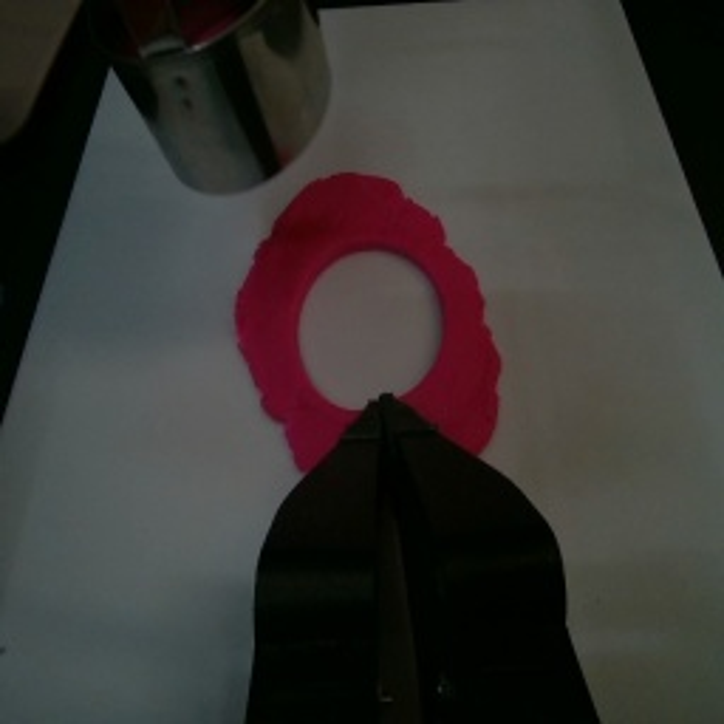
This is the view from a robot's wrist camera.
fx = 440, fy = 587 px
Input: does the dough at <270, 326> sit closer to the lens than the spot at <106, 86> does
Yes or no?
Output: Yes.
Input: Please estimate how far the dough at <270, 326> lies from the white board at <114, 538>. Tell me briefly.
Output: ~7.4 cm
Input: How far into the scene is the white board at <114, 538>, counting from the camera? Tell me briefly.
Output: 14.4 cm or so.
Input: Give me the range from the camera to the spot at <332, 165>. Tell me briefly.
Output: Looks like 19.1 cm.
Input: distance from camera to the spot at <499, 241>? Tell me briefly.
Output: About 17.4 cm.
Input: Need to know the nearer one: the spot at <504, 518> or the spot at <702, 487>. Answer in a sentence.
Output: It's the spot at <504, 518>.
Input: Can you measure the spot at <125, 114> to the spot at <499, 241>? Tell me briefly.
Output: Estimated: 17.9 cm.
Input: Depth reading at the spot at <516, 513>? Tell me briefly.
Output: Close to 8.0 cm.
